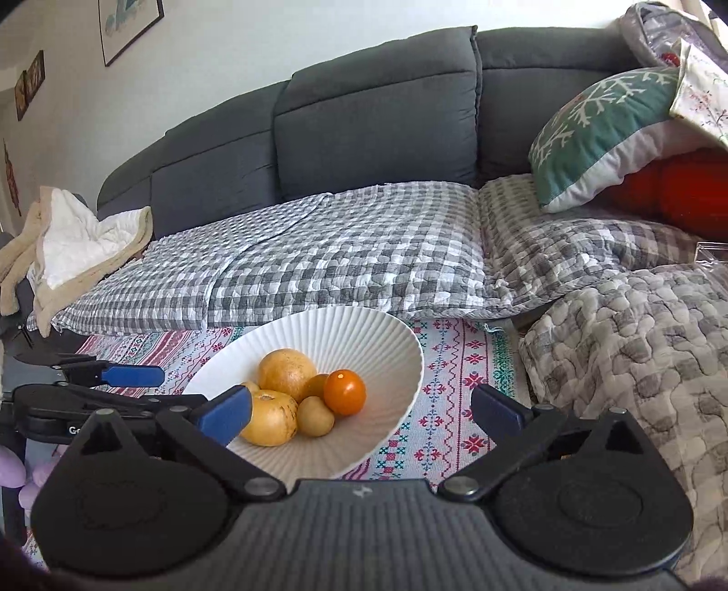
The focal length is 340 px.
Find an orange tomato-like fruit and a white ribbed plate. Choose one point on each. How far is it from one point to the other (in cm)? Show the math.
Orange tomato-like fruit: at (345, 390), depth: about 22.9 cm
White ribbed plate: at (367, 341), depth: about 29.9 cm
Gap in the image plane: about 3.2 cm
Depth gap = 29.9 - 22.9 = 7.0 cm
Straight-line distance = sqrt(gap in the image plane^2 + depth gap^2) = sqrt(3.2^2 + 7.0^2) = 7.7 cm
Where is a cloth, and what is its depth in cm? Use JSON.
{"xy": [438, 440], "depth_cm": 22.1}
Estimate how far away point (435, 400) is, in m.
0.25
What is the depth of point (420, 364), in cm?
23.3
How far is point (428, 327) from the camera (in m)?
0.34
